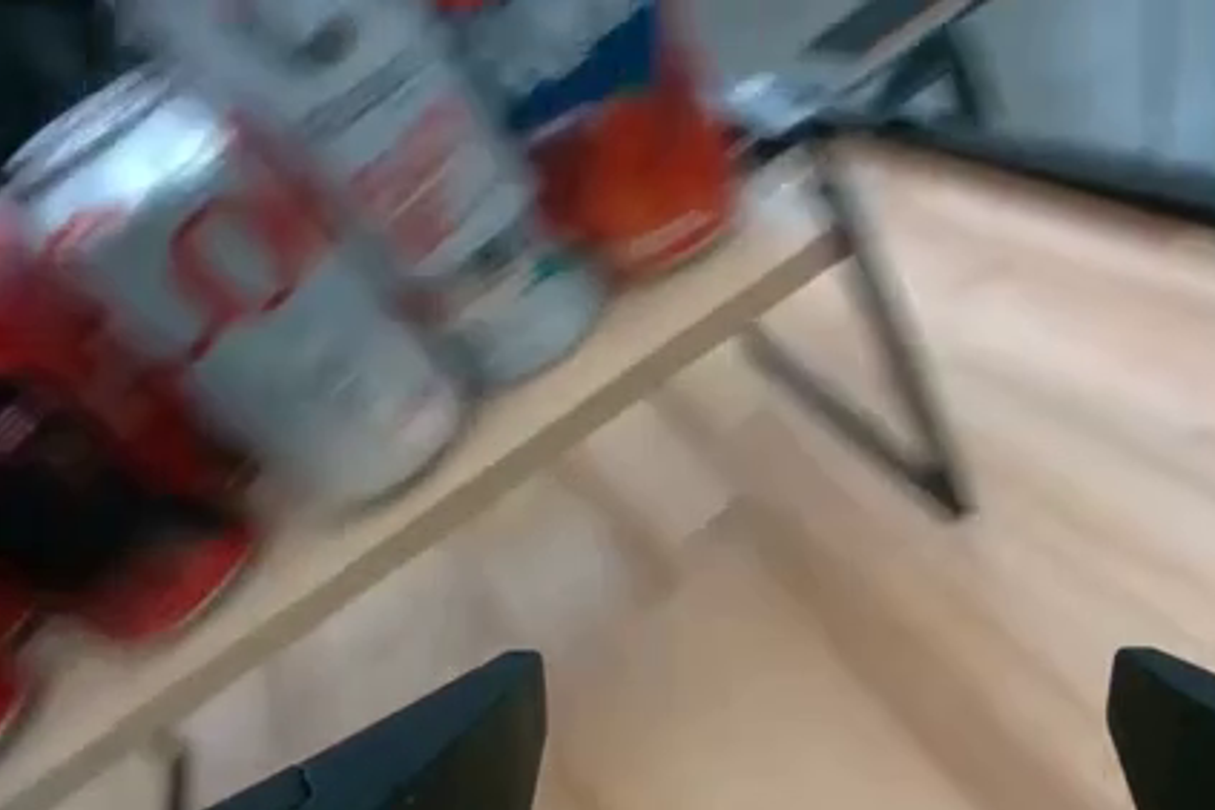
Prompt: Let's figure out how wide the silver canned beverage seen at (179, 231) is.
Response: Roughly 0.061 m.

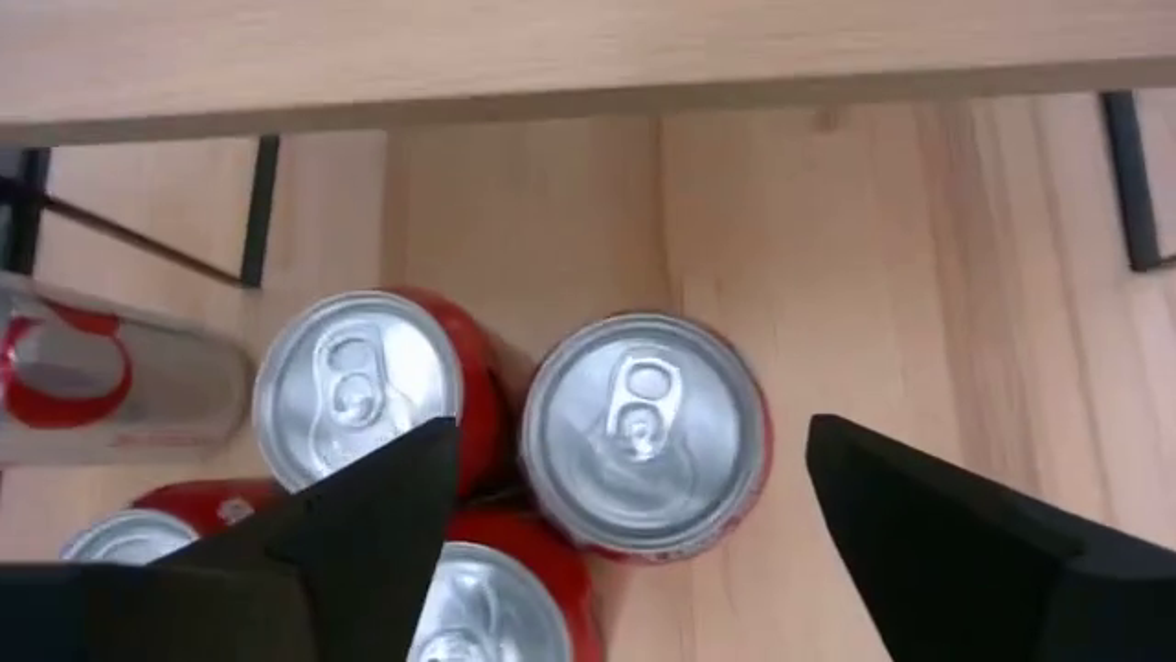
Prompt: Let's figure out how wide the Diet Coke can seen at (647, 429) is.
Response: Roughly 0.061 m.

